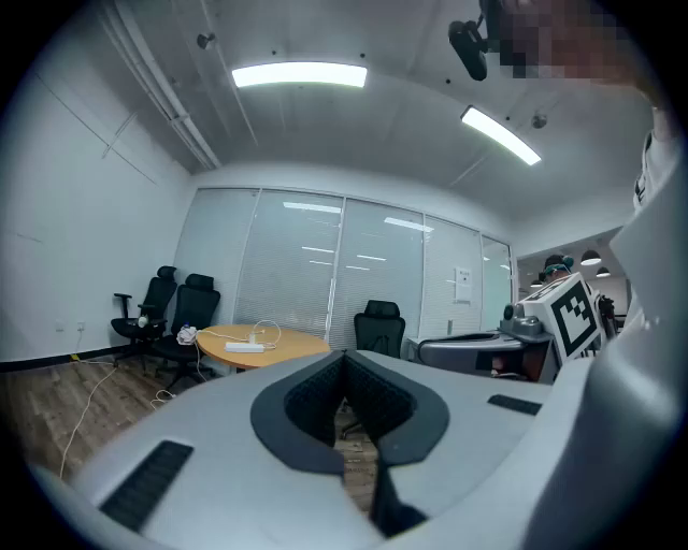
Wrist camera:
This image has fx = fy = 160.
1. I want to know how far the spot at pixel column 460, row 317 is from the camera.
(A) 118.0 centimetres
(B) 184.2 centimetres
B
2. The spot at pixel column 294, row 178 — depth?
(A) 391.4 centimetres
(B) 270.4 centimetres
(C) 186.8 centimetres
C
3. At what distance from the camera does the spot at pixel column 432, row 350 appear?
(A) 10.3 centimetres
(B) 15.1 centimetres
B
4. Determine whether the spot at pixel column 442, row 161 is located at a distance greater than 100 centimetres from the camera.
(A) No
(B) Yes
B
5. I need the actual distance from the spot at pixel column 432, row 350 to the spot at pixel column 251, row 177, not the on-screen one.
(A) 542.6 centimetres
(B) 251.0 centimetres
B
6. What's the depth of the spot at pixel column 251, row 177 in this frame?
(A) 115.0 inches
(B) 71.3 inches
B
